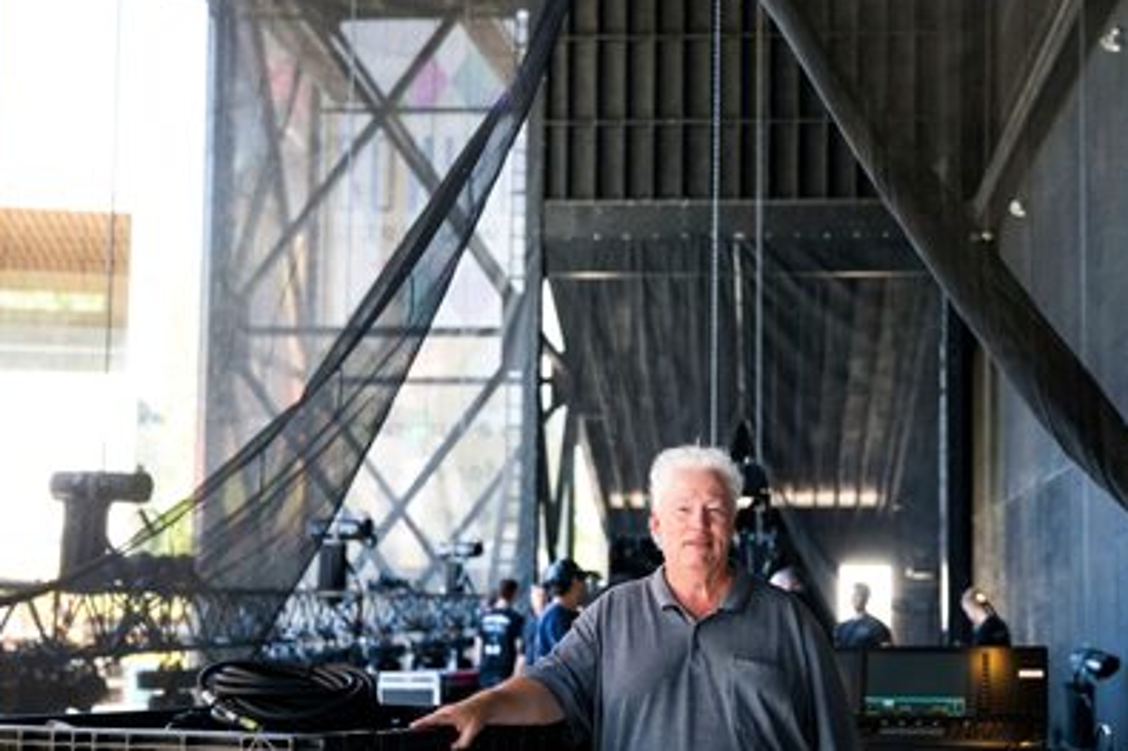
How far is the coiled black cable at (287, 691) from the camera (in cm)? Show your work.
Endpoints: (198, 692), (377, 701)
True size: about 22.0 cm
Apparent size = sqrt((377 - 198)^2 + (701 - 692)^2) = 179 px
Focal length: about 1470 px
Distance from the camera = focal length * true size / apparent size = 1470 * 22.0 / 179 = 180.7 cm
